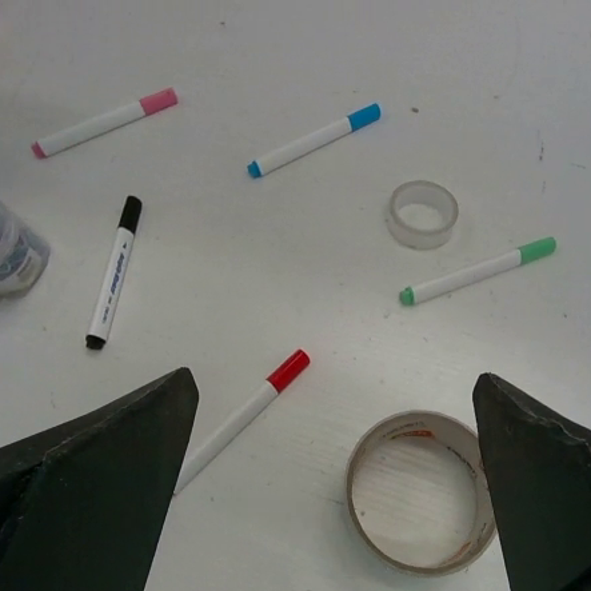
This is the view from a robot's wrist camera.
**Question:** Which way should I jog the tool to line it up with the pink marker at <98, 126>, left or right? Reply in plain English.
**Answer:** Should be left.

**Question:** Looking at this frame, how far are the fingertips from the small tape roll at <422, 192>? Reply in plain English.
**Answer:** It's 281mm.

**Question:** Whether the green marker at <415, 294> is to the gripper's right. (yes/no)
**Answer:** yes

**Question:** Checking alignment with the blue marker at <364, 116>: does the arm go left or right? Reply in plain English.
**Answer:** Right, no doubt.

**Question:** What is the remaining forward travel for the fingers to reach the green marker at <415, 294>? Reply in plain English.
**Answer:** The green marker at <415, 294>: 166mm.

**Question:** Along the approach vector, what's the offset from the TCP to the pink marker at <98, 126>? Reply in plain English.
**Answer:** 319mm.

